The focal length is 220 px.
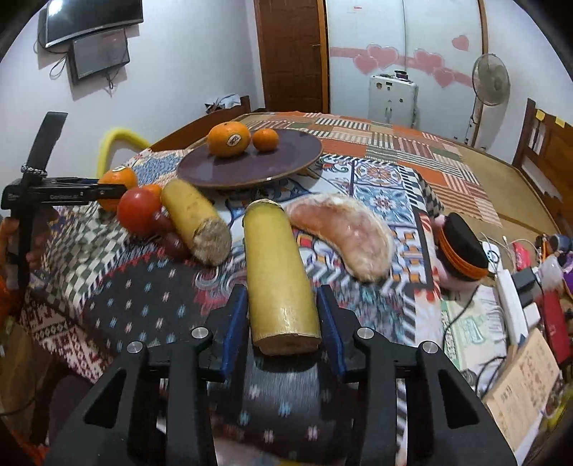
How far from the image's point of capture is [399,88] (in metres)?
1.17

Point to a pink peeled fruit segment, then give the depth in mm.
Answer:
[344,229], 168 mm

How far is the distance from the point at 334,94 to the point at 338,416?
2245 mm

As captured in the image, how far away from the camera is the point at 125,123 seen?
1.04 metres

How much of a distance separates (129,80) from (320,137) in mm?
1316

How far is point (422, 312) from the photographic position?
123 millimetres

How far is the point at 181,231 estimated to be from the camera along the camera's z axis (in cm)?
16.5

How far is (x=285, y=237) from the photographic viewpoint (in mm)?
143

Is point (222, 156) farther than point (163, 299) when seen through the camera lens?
Yes

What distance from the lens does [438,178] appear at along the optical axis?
60.7 cm

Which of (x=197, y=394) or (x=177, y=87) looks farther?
(x=177, y=87)

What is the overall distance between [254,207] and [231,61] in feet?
8.42

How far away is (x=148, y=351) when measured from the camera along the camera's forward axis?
2.59 inches

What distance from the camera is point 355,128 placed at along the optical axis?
0.96 metres

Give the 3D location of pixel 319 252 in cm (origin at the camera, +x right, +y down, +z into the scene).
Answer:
(3.1, 1.1, 17.3)

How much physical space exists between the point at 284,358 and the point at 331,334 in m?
0.05

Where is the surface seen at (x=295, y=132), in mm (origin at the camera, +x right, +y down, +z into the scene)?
(25, -167, 323)

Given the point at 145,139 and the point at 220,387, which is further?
the point at 145,139

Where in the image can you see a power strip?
(512, 305)
